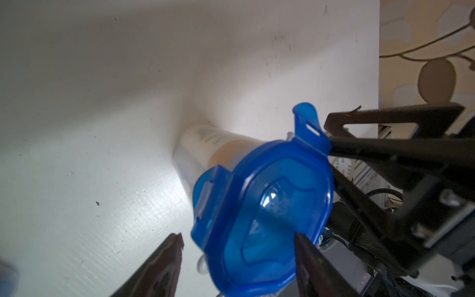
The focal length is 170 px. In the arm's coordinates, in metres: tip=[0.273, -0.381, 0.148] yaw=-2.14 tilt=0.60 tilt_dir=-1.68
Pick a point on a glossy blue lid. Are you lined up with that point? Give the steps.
Glossy blue lid: at (262, 205)
Going straight down, the gripper lands at: (236, 241)
Error right in the image ≈ 0.008 m
Error up in the image ≈ 0.024 m
Image right, in the arm's axes = (cos(yaw), sin(yaw)) = (cos(-2.14), sin(-2.14)) = (-0.539, -0.842)
Image up, in the arm's axes = (-sin(yaw), cos(yaw)) = (0.842, -0.539)
Move = error right × image right + error up × image up = 0.008 × (-0.539, -0.842) + 0.024 × (0.842, -0.539) = (0.016, -0.020) m
Target = tip + move = (0.273, -0.381) + (0.016, -0.020) = (0.289, -0.401) m
Length of the move = √(0.016² + (-0.020)²) = 0.026 m
Lined up (within 0.02 m)? 0.026 ≥ 0.02, so no
